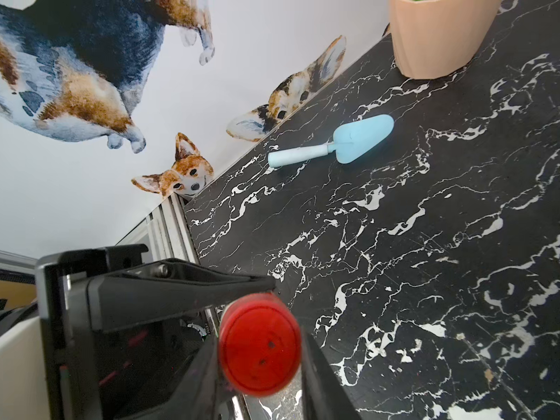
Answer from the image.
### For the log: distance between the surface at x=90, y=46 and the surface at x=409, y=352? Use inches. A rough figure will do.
21 in.

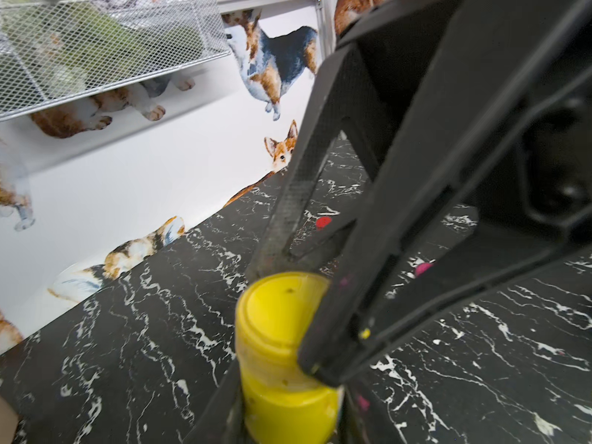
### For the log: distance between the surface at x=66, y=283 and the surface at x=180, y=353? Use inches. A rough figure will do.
14 in.

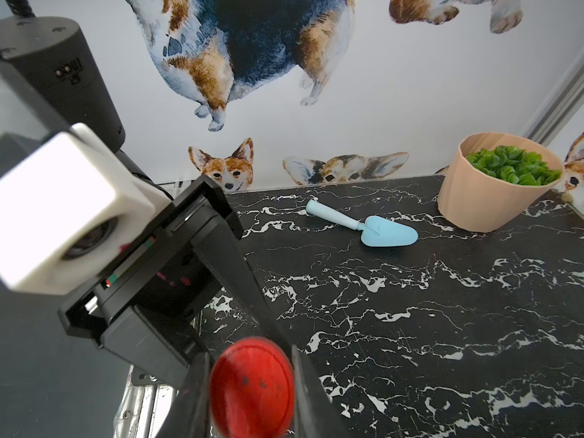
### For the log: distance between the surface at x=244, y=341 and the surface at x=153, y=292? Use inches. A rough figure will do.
2 in.

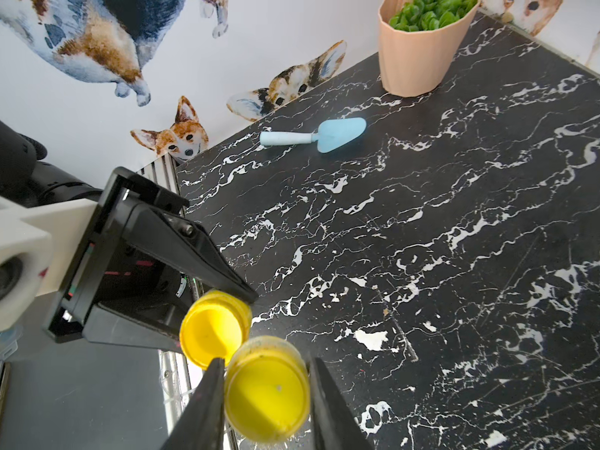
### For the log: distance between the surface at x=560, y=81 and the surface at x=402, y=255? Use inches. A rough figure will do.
14 in.

